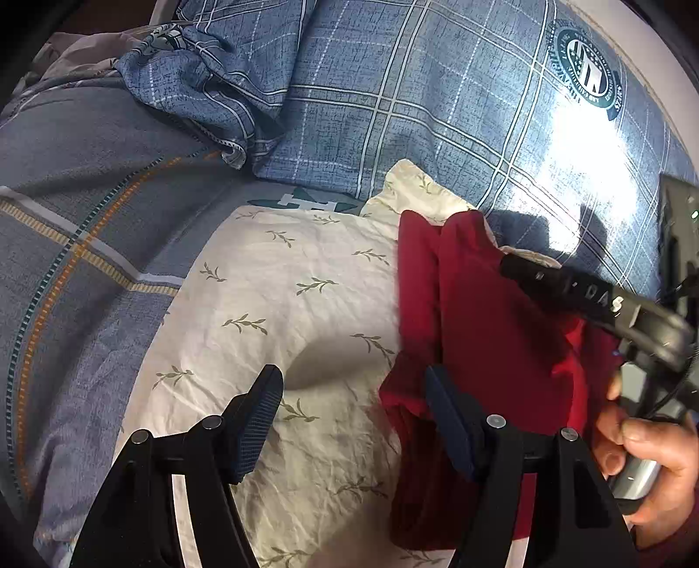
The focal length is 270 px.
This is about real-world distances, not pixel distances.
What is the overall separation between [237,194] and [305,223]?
0.306ft

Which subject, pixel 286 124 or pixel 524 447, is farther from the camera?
pixel 286 124

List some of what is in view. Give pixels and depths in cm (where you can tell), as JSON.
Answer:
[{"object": "dark red garment", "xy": [489, 332]}, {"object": "blue plaid pillow", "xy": [393, 96], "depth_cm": 20.8}, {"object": "cream leaf-print pillowcase", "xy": [279, 306], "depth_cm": 14.2}, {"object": "bed", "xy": [83, 245]}]

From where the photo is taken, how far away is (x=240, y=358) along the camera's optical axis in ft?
0.389

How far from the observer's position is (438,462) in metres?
0.100

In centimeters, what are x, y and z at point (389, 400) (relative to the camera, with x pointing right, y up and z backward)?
(1.8, -4.9, -12.2)

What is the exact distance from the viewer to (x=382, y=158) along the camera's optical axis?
246mm

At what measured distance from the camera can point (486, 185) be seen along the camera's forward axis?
0.799 ft

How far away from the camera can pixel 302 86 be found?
0.211m

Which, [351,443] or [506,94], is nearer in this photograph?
[351,443]

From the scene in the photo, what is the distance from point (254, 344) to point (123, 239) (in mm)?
121

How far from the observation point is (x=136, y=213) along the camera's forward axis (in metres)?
0.139

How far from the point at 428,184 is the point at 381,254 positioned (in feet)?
0.372

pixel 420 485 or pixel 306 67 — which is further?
pixel 306 67

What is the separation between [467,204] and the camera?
259 millimetres

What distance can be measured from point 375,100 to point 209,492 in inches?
11.61

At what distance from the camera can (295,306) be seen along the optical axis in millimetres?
144

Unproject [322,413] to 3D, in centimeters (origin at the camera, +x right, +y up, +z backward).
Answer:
(-1.3, -5.3, -11.6)
